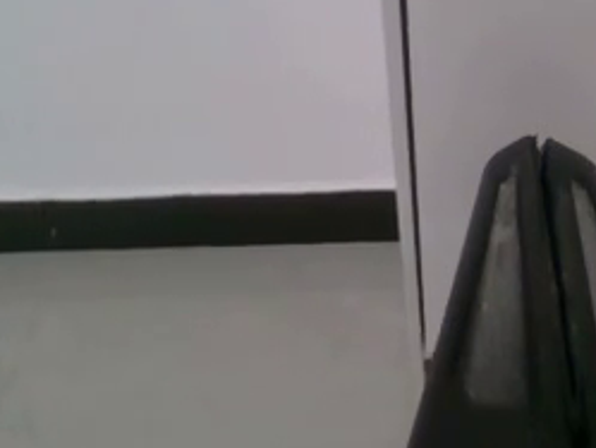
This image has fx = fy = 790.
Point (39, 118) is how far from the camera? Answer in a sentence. Looking through the camera, point (39, 118) is about 34.2 inches away.
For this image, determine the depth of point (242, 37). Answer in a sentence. In camera coordinates, point (242, 37) has a depth of 30.4 inches.
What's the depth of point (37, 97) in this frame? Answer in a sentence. The scene depth at point (37, 97) is 33.4 inches.
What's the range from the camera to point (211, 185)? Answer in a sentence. From the lens, point (211, 185) is about 35.5 inches away.
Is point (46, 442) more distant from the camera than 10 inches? yes
